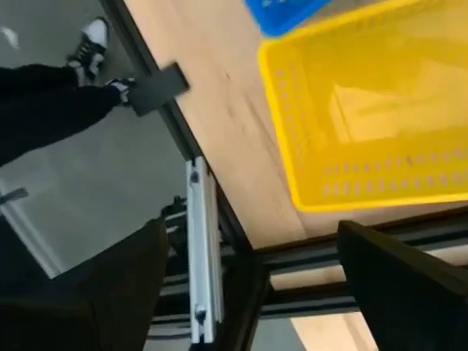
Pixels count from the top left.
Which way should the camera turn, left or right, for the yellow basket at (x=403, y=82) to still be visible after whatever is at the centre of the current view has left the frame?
right
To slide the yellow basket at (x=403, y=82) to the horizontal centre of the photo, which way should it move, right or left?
left
